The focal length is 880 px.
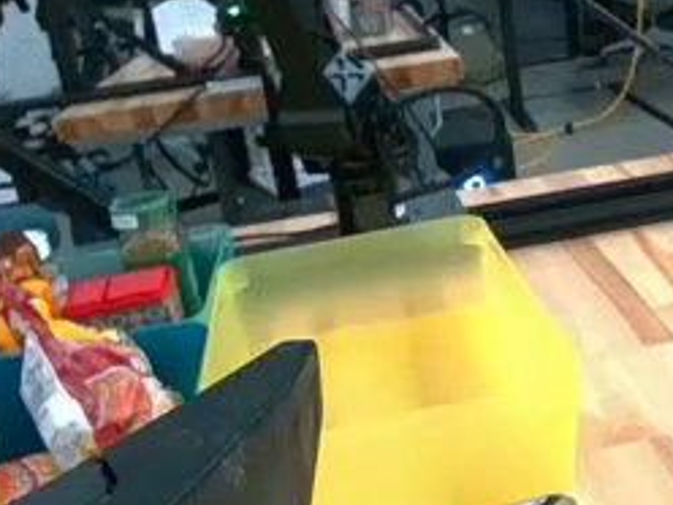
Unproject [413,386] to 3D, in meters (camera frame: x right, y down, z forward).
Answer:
(0.051, 0.085, 0.566)

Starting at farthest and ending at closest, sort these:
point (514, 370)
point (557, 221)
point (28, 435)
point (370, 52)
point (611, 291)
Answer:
point (370, 52)
point (557, 221)
point (611, 291)
point (514, 370)
point (28, 435)

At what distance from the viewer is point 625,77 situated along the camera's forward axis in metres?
4.734

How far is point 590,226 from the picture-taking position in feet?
2.441

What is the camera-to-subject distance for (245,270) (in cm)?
62.1

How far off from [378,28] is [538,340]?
5.623 feet

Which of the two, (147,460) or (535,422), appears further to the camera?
(535,422)

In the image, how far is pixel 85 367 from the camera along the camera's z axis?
428 mm

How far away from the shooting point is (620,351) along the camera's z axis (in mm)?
548

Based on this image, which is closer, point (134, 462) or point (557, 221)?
point (134, 462)

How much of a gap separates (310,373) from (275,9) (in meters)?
0.563

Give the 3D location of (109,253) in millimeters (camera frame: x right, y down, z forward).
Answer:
(-159, 1, 674)

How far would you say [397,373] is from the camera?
1.921ft

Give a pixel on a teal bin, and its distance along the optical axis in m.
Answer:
(172, 340), 0.544 m

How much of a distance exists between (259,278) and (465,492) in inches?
9.84

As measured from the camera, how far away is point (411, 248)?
62.1cm

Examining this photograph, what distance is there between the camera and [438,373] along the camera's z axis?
1.883ft

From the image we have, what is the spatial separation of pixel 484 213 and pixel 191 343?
34.5 centimetres
